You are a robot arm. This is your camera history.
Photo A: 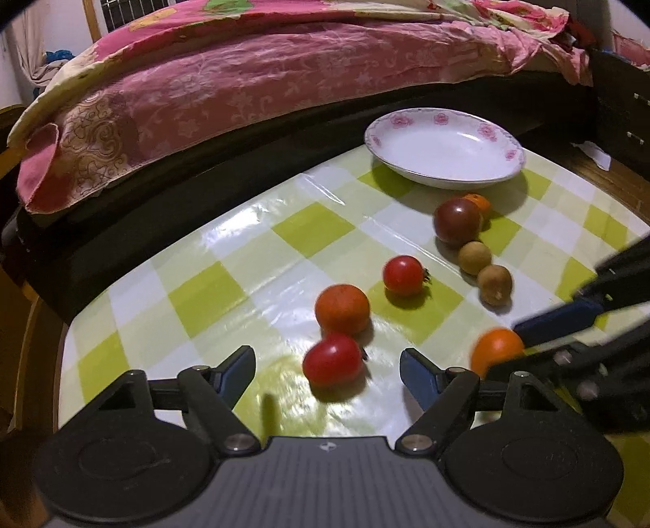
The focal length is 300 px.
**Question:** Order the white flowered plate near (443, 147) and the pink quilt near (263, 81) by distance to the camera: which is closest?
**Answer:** the pink quilt

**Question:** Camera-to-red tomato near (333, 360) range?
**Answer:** 16.1 centimetres

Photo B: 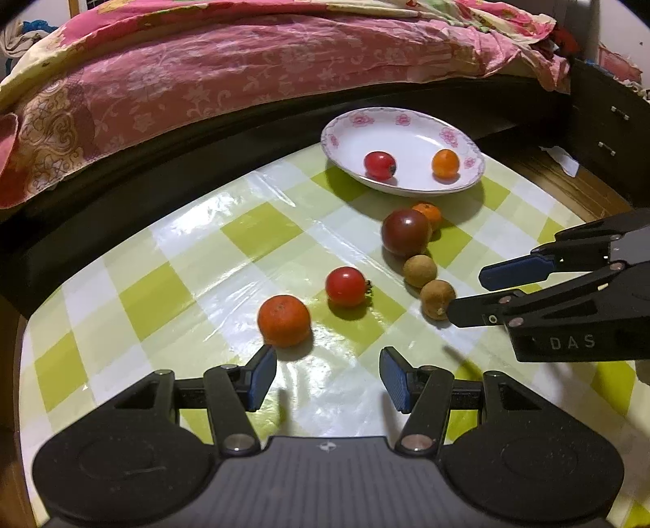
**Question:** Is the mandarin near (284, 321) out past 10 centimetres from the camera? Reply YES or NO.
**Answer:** YES

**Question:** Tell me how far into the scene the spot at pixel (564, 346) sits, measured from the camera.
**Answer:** 9.7 centimetres

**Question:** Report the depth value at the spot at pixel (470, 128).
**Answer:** 55.1 centimetres

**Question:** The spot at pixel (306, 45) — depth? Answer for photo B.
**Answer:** 26.8 centimetres

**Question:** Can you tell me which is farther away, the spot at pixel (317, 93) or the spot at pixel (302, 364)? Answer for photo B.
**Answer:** the spot at pixel (317, 93)

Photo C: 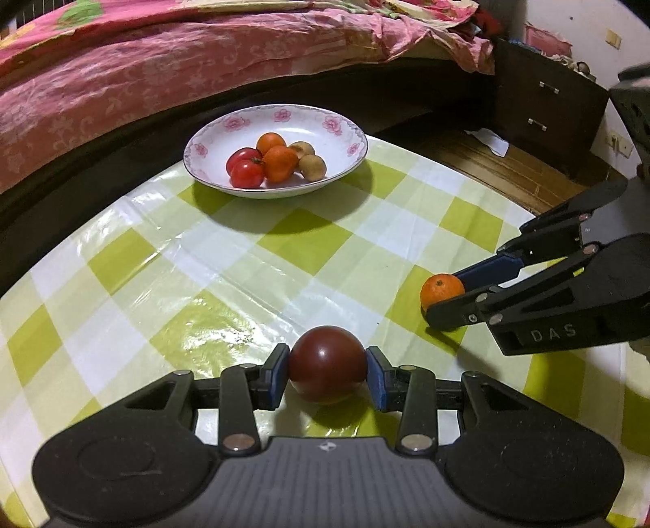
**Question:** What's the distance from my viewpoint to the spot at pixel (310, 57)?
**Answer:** 35.4 centimetres

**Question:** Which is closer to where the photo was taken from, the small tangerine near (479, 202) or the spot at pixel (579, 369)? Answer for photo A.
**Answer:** the spot at pixel (579, 369)

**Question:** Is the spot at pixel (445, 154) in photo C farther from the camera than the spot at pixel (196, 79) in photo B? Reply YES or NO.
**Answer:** YES

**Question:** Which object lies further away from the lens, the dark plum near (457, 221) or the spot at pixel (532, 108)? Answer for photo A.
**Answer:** the spot at pixel (532, 108)

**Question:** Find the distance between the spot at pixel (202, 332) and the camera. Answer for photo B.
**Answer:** 20.3 centimetres

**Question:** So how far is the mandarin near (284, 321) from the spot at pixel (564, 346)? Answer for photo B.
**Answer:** 15.5 centimetres

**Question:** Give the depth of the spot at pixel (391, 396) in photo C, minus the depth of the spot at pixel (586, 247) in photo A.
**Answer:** -10.7 centimetres

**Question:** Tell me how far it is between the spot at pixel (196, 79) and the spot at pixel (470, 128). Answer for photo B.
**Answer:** 56.8 centimetres

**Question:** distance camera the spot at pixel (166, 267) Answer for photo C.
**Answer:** 21.1 centimetres

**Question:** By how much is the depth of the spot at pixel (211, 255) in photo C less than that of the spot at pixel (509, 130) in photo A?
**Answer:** 31.2 centimetres

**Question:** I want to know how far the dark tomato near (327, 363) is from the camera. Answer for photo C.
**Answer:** 12.5 centimetres

